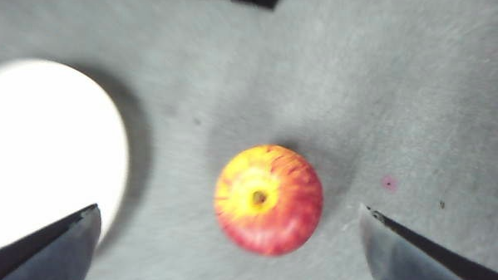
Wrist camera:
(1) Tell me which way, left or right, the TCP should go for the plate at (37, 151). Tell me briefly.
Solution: From what I can see, left.
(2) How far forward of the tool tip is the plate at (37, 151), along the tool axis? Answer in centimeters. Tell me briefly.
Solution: Something like 19.8 centimetres.
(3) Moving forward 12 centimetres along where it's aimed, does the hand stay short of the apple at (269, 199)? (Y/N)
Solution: N.
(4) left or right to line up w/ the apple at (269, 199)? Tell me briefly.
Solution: For the apple at (269, 199), it's right.
